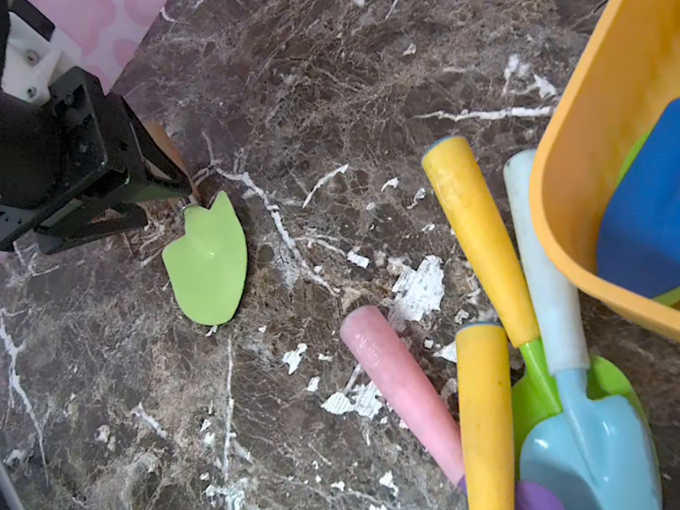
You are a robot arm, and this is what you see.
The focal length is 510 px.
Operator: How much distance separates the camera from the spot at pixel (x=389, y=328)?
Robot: 271 millimeters.
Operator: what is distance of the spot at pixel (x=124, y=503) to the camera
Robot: The spot at pixel (x=124, y=503) sits about 364 millimeters away.
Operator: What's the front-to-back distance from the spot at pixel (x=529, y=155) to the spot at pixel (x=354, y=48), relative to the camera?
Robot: Depth difference is 173 millimeters.
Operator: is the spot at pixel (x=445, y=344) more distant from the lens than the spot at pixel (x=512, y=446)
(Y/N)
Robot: Y
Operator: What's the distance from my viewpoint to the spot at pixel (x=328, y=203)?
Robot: That's 360 millimeters.
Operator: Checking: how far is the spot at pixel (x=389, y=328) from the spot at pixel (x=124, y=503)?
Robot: Roughly 226 millimeters in a straight line.
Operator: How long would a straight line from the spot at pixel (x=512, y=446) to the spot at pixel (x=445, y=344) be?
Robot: Estimated: 71 millimeters.
